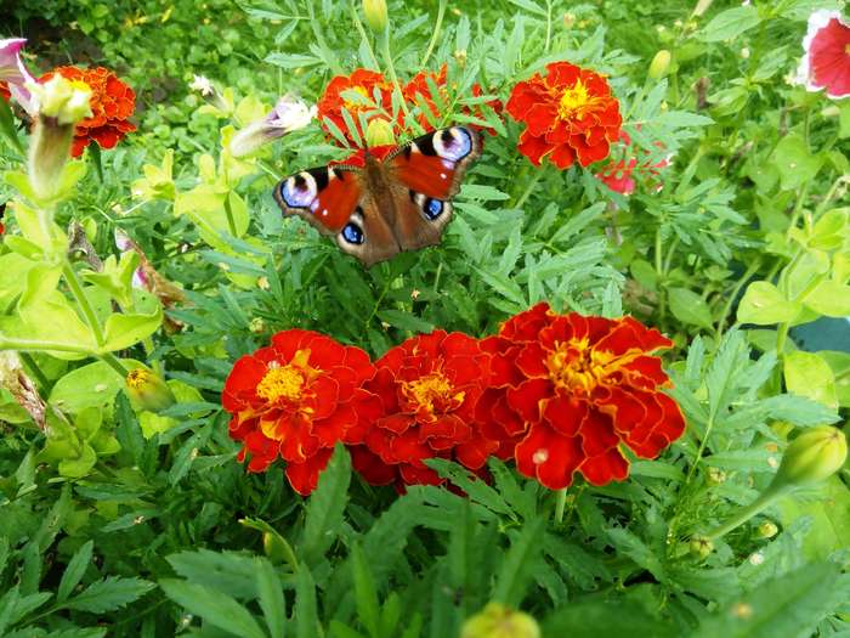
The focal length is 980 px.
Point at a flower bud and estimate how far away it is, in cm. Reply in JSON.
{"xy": [55, 130], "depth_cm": 26.7}
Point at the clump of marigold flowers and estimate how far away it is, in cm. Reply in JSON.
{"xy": [459, 402], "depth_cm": 28.4}
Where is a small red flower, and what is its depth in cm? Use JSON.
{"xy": [577, 396], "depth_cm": 24.7}
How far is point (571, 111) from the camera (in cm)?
35.8
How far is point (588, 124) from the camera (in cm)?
36.2
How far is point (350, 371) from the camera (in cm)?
28.6
